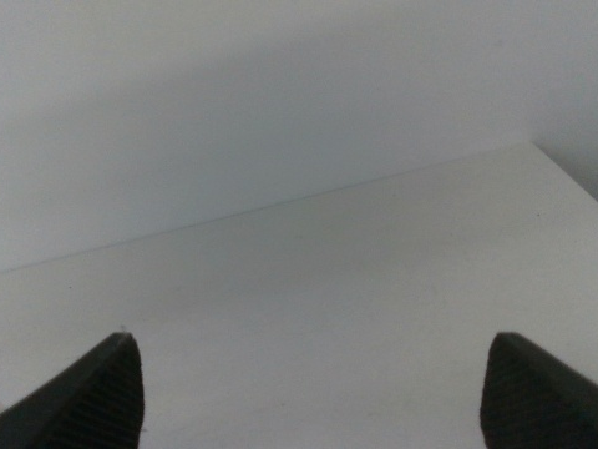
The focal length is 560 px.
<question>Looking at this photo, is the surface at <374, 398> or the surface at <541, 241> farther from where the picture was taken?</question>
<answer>the surface at <541, 241></answer>
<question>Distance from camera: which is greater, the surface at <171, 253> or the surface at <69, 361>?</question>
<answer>the surface at <171, 253></answer>
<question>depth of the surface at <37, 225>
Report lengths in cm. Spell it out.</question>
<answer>sixty-seven centimetres</answer>
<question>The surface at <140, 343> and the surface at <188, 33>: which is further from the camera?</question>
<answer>the surface at <188, 33></answer>
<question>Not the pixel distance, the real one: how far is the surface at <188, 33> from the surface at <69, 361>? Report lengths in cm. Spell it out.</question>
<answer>thirty-four centimetres</answer>
